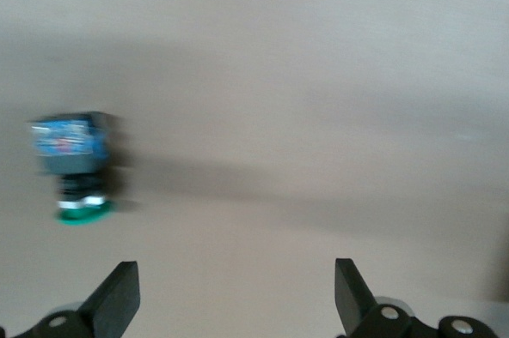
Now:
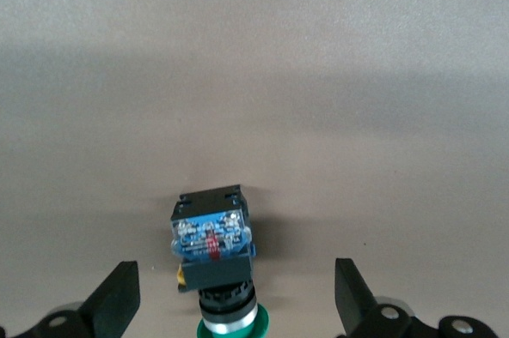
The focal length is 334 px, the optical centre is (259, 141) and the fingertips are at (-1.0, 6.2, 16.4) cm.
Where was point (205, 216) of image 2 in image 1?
[57, 122]
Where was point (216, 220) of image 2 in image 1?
[66, 125]
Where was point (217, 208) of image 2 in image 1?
[67, 118]
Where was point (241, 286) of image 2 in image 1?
[87, 177]
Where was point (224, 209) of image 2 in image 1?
[74, 119]
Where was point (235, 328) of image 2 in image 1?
[80, 206]
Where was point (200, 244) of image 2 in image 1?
[54, 142]
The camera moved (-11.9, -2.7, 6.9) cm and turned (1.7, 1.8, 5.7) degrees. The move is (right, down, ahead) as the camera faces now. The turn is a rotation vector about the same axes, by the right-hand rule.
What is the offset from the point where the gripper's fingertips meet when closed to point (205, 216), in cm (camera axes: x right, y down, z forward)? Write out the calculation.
In image 1: (57, 122)
Lens distortion: small
Without the rotation = (57, 122) rotated by (-1.7, -1.8, -5.7) degrees = (42, 153)
Disparity in x = 42 - 205 = -163 px
Pixels from centre = 42 - 259 = -217 px
Depth = (focal length * move right - pixels from centre * move ahead) / disparity = (334 * (-11.9) - (-217) * 6.9) / (-163) = (-3974.6 - (-1497.3)) / (-163) = -2477.3 / (-163) = 15.2 cm
Right of the camera = (x - centre x) * depth / focal length = (205 - 259) * 15.2 / 334 = -2.5 cm
Down from the camera = (y - centre y) * depth / focal length = (216 - 141) * 15.2 / 334 = 3.4 cm
Offset = (right, down, depth) - fingertips = (-2.5, 3.4, 15.2) - (-1.0, 6.2, 16.4) = (-1.5, -2.8, -1.2) cm
Would closing now pinch that exact spot? no
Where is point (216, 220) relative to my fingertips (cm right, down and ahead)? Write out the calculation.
In image 1: (66, 125)
Lens distortion: small
Without the rotation = (66, 125) rotated by (-1.7, -1.8, -5.7) degrees = (52, 155)
Disparity in x = 52 - 216 = -164 px
Pixels from centre = 52 - 259 = -207 px
Depth = (focal length * move right - pixels from centre * move ahead) / disparity = (334 * (-11.9) - (-207) * 6.9) / (-164) = (-3974.6 - (-1428.3)) / (-164) = -2546.3 / (-164) = 15.5 cm
Right of the camera = (x - centre x) * depth / focal length = (216 - 259) * 15.5 / 334 = -2.0 cm
Down from the camera = (y - centre y) * depth / focal length = (220 - 141) * 15.5 / 334 = 3.7 cm
Offset = (right, down, depth) - fingertips = (-2.0, 3.7, 15.5) - (-1.0, 6.2, 16.4) = (-1.0, -2.5, -0.9) cm
Would closing now pinch that exact spot? no
